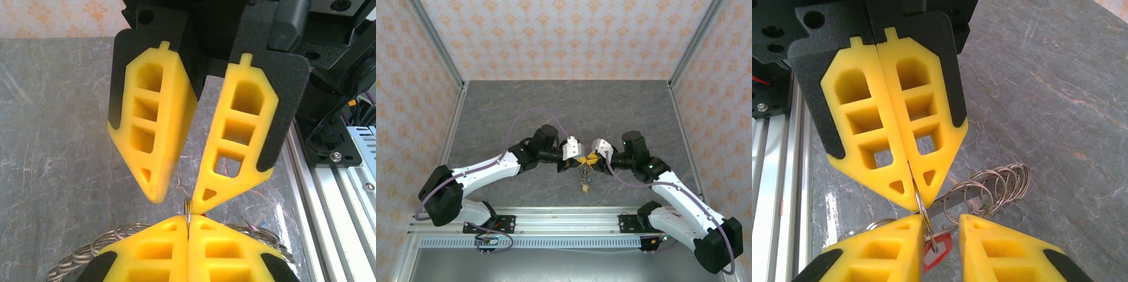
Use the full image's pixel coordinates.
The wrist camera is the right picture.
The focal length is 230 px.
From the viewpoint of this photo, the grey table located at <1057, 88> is 403 millimeters away.
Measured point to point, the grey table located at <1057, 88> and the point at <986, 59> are 143 millimeters apart.
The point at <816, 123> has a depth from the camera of 76 millimeters.
